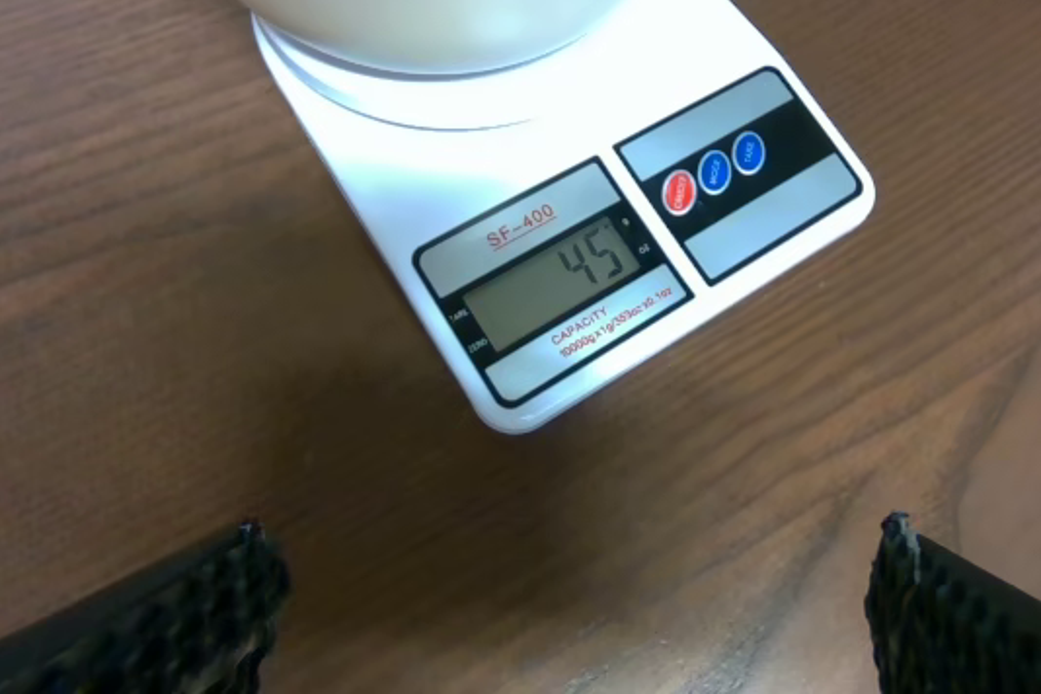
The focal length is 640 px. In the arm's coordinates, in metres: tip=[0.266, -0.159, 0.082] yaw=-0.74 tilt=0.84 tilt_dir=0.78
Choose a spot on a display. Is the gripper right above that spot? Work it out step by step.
Display: at (579, 266)
Where the gripper would land: (561, 582)
Offset right in the image ≈ 0.004 m
Offset up in the image ≈ 0.089 m
Image right, in the arm's axes = (cos(yaw), sin(yaw)) = (cos(-0.74), sin(-0.74)) = (0.738, -0.674)
Image up, in the arm's axes = (-sin(yaw), cos(yaw)) = (0.674, 0.738)
Move = offset right × image right + offset up × image up = 0.004 × (0.738, -0.674) + 0.089 × (0.674, 0.738) = (0.063, 0.063) m
Goal = tip + move = (0.266, -0.159) + (0.063, 0.063) = (0.329, -0.096) m
Length of the move = √(0.063² + 0.063²) = 0.089 m
Lined up (within 0.02 m)? 0.089 ≥ 0.02, so no
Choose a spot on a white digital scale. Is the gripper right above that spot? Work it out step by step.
White digital scale: at (591, 188)
Where the gripper would land: (561, 582)
Offset right in the image ≈ 0.007 m
Offset up in the image ≈ 0.115 m
Image right, in the arm's axes = (cos(yaw), sin(yaw)) = (cos(-0.74), sin(-0.74)) = (0.738, -0.674)
Image up, in the arm's axes = (-sin(yaw), cos(yaw)) = (0.674, 0.738)
Move = offset right × image right + offset up × image up = 0.007 × (0.738, -0.674) + 0.115 × (0.674, 0.738) = (0.083, 0.080) m
Goal = tip + move = (0.266, -0.159) + (0.083, 0.080) = (0.349, -0.079) m
Length of the move = √(0.083² + 0.080²) = 0.115 m
Lined up (within 0.02 m)? 0.115 ≥ 0.02, so no
